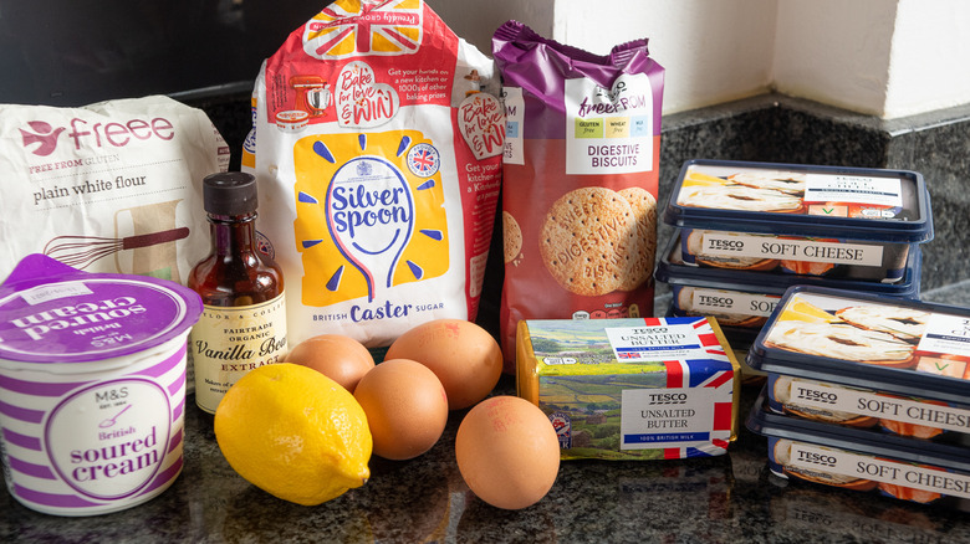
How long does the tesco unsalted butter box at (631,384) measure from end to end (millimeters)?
around 110 mm
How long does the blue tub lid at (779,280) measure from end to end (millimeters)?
around 140 mm
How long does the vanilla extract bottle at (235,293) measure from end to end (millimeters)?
around 124 mm
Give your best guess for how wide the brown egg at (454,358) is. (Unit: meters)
Approximately 0.04 m.
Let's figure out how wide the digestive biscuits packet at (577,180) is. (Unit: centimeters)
It's about 8 cm across.
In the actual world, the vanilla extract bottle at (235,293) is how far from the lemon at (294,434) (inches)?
My estimate is 4 in.
